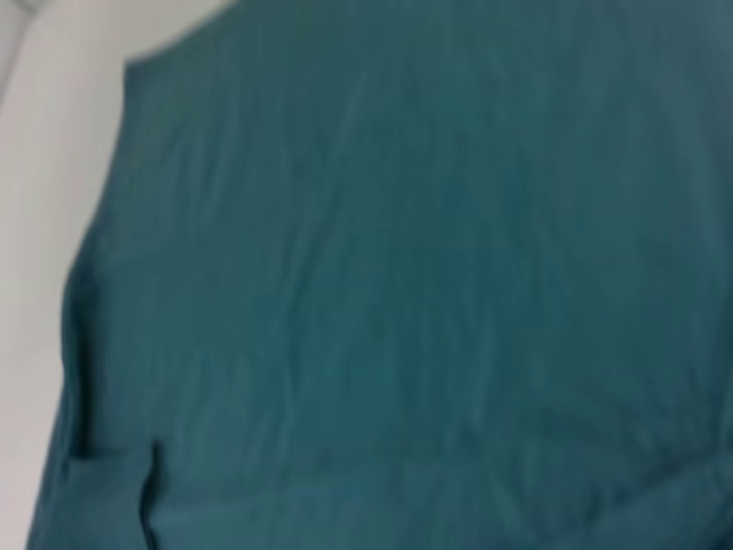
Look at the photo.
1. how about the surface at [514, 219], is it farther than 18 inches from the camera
nope
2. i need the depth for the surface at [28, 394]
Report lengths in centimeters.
The surface at [28, 394] has a depth from the camera of 56.8 centimeters.
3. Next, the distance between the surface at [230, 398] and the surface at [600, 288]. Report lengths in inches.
The distance from the surface at [230, 398] to the surface at [600, 288] is 8.9 inches.
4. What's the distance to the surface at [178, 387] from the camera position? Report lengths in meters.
The distance from the camera to the surface at [178, 387] is 0.446 meters.
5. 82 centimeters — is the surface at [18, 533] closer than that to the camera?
yep
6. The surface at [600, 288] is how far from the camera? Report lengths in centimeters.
The surface at [600, 288] sits 29.0 centimeters from the camera.
